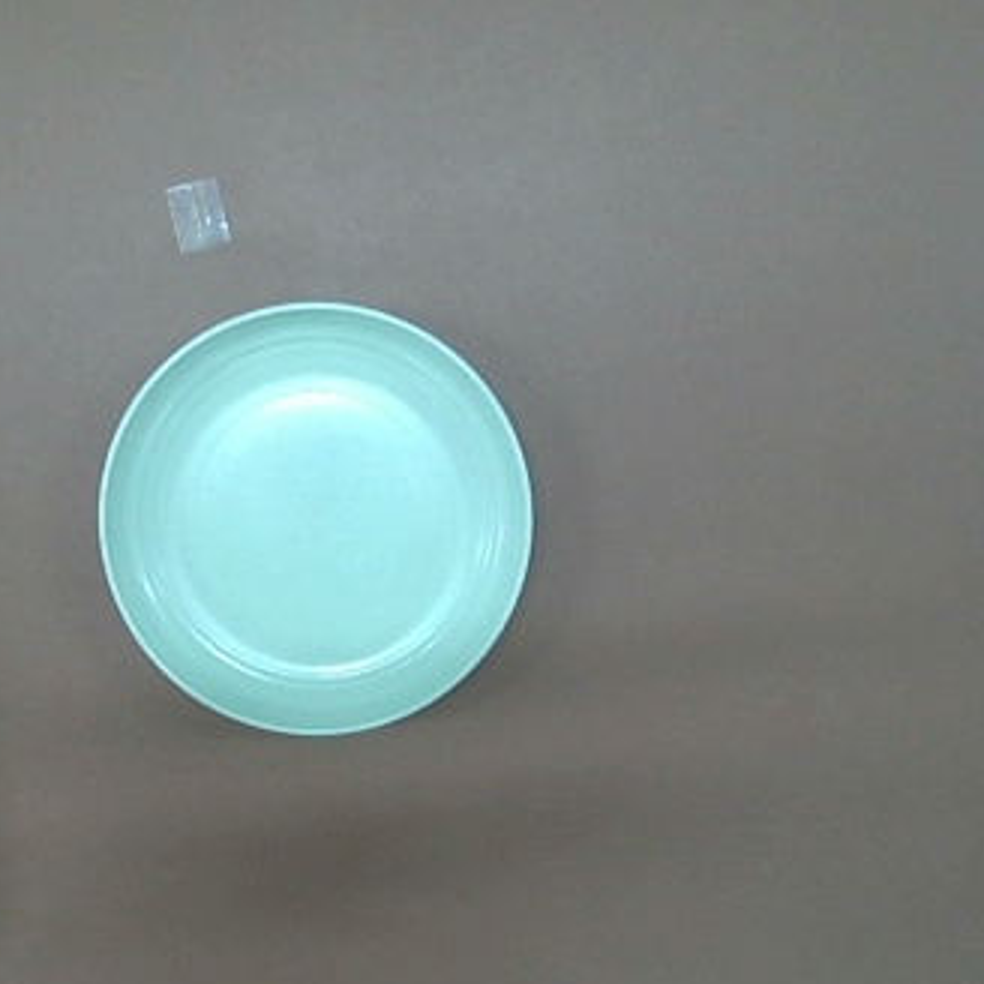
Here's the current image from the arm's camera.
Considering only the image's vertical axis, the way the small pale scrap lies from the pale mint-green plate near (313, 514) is up.
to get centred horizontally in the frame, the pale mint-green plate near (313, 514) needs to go right.
